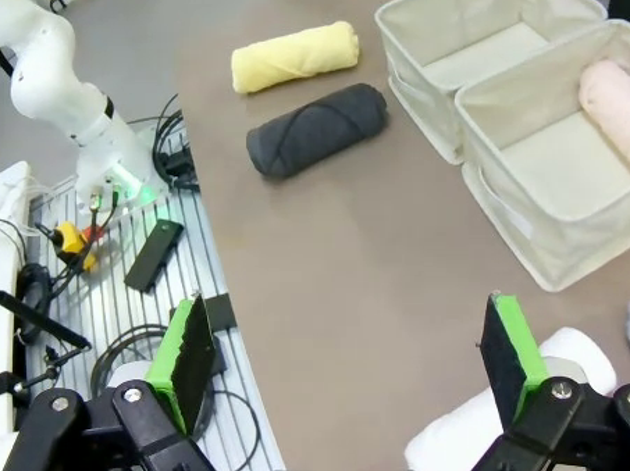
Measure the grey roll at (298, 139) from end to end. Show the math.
True size ≈ 20.8 cm
Edges: (252, 162), (382, 99)
Size in pixels = √((382 − 252)² + (162 − 99)²) = 144 px
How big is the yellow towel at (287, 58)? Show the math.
True size ≈ 22.4 cm
Edges: (232, 73), (358, 40)
Size in pixels = √((358 − 232)² + (73 − 40)²) = 130 px
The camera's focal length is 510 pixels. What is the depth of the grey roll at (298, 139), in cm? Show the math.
Depth = focal length × true size / size in pixels = 510 × 20.8 / 144 = 73.7 cm
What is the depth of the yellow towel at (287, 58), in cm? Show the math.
Depth = focal length × true size / size in pixels = 510 × 22.4 / 130 = 87.9 cm
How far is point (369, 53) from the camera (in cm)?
87.8
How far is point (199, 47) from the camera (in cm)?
105.3
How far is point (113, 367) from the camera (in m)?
0.768
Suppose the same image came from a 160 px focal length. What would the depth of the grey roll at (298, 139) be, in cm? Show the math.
Depth = focal length × true size / size in pixels = 160 × 20.8 / 144 = 23.1 cm
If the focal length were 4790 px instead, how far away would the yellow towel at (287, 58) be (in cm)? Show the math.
Depth = focal length × true size / size in pixels = 4790 × 22.4 / 130 = 825.4 cm
